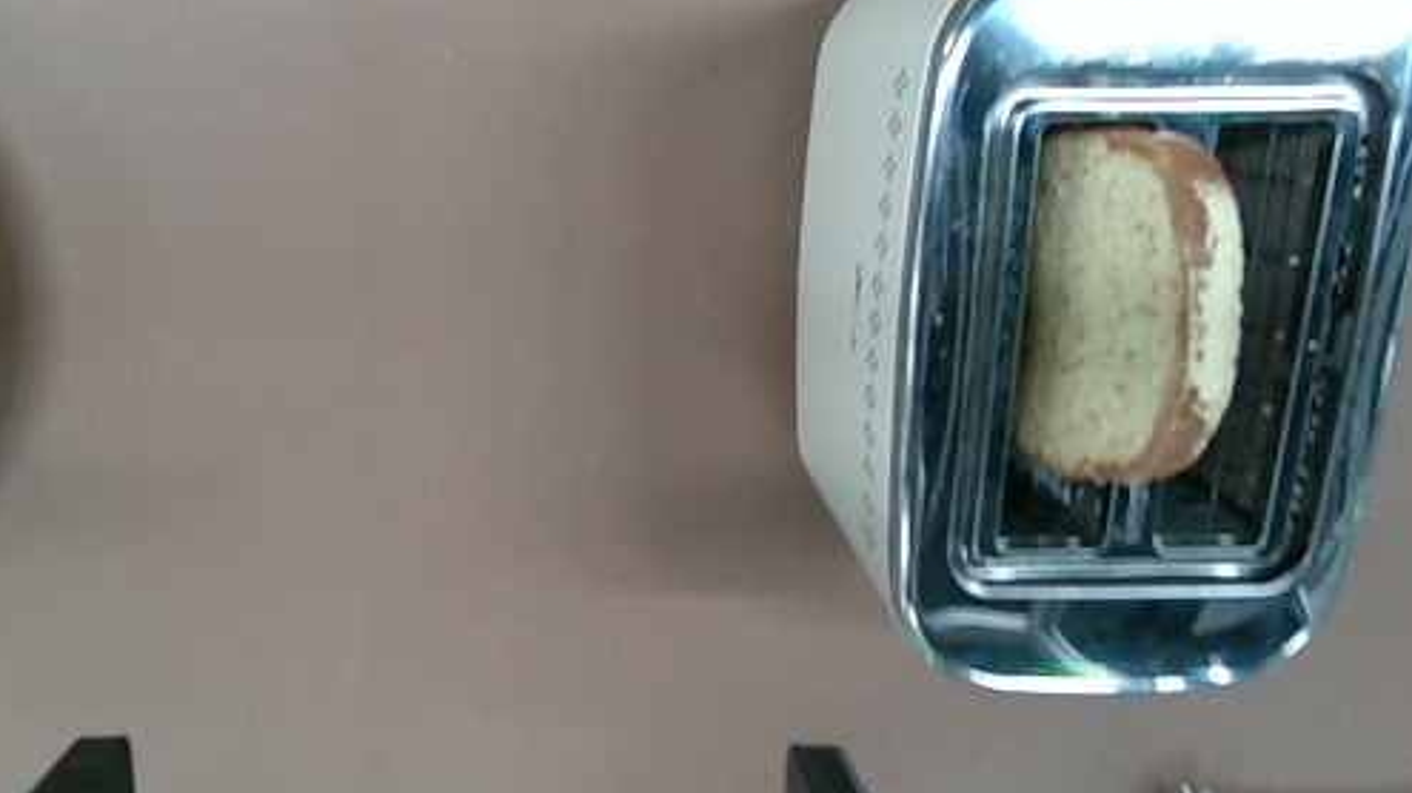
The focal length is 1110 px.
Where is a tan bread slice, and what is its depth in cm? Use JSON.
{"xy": [1128, 355], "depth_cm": 31.5}
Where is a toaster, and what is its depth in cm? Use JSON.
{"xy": [1262, 35], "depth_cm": 31.3}
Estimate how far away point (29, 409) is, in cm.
54.1
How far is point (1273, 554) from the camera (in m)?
0.362
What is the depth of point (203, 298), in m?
0.525
